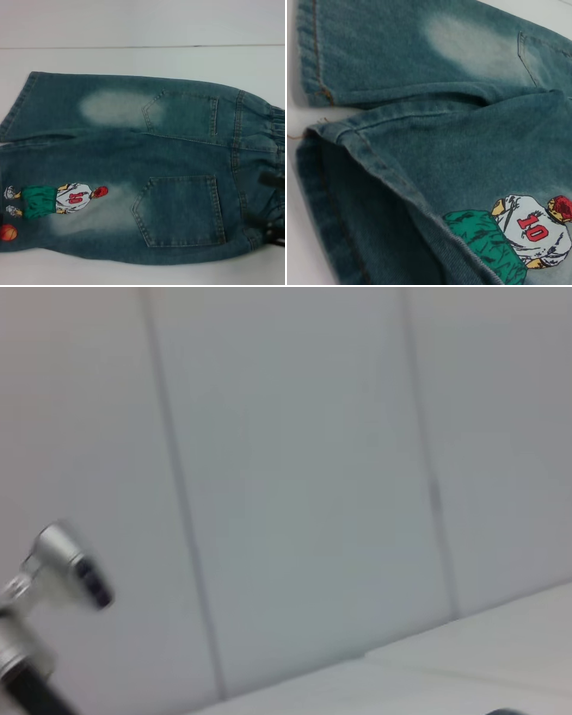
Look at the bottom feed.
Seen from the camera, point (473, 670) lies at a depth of 0.81 meters.
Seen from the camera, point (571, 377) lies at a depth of 1.20 meters.
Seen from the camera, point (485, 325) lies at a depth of 1.13 meters.
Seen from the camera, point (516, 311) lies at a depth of 1.16 meters.
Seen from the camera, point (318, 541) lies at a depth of 1.00 meters.
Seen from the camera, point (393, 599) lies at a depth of 1.05 meters.
